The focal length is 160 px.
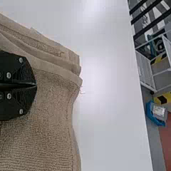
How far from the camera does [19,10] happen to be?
0.261 meters

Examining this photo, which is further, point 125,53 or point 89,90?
point 125,53

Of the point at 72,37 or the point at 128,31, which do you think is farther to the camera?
the point at 128,31

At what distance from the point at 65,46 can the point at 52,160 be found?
0.199m

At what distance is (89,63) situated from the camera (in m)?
0.321

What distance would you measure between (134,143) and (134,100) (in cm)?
10.1

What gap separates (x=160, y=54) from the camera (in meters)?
2.330

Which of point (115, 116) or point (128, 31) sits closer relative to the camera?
point (115, 116)

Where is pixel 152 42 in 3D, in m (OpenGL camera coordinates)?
(1.112, 0.712, -2.526)

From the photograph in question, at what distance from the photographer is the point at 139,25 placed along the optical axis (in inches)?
114.82

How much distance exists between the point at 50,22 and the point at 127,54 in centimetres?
23.4

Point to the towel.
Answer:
(41, 131)

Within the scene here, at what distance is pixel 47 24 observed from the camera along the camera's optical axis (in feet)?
0.954

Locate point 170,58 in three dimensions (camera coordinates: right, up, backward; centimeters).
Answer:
(99.1, 31.9, -177.5)

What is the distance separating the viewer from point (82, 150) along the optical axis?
0.234m

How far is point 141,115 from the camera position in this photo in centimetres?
36.3

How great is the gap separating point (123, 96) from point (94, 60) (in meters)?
0.104

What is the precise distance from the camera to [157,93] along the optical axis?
2166 millimetres
